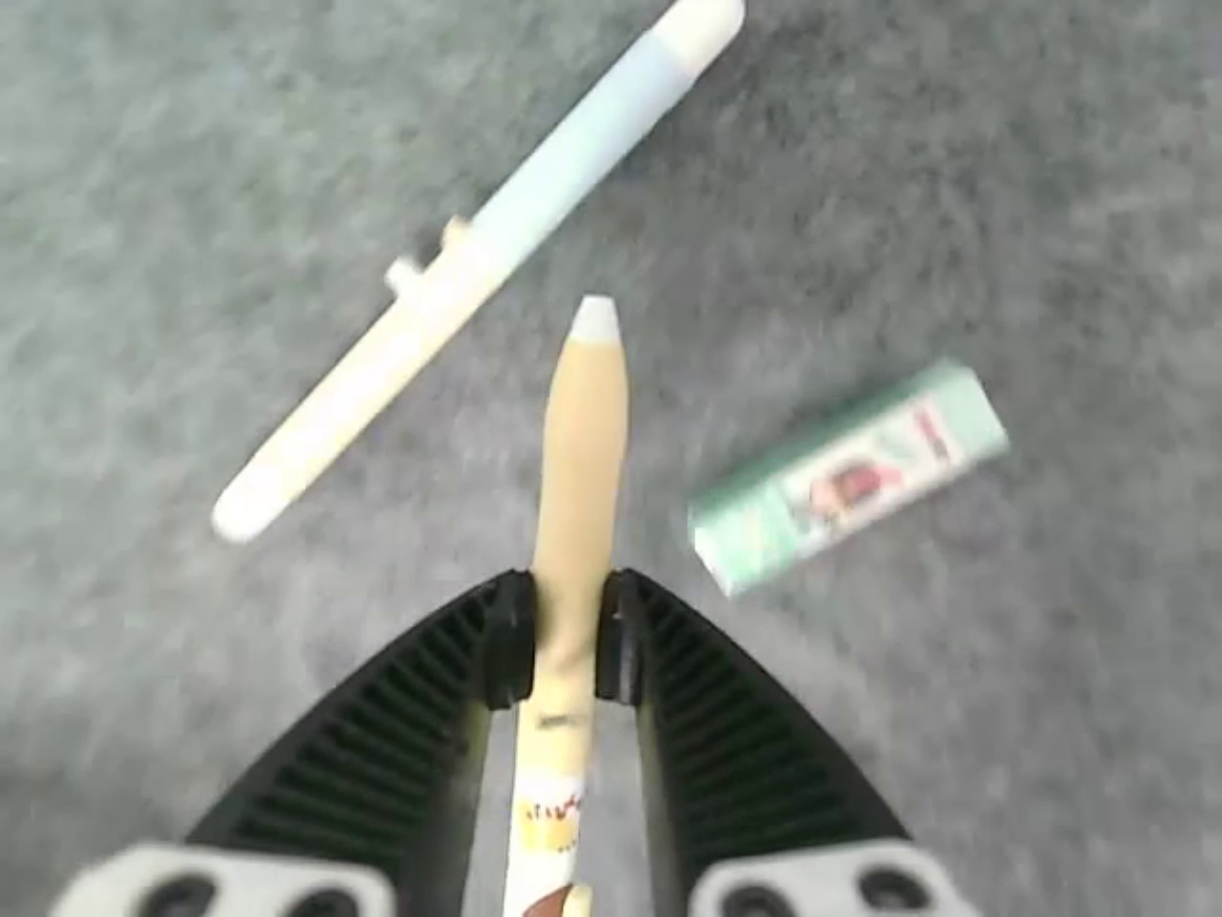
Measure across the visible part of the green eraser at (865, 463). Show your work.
Real size ≈ 6.3 cm
Edge pixels: (697, 553), (987, 398)
Apparent size = √((987 - 697)² + (553 - 398)²) = 329 px
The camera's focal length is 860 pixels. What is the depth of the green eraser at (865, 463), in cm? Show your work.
Distance = focal length × real size / apparent size = 860 × 6.3 / 329 = 16.5 cm
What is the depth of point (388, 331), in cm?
17.1
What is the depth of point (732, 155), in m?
0.165
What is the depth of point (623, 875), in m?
0.206
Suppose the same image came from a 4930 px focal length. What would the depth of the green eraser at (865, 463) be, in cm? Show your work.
Distance = focal length × real size / apparent size = 4930 × 6.3 / 329 = 94.4 cm
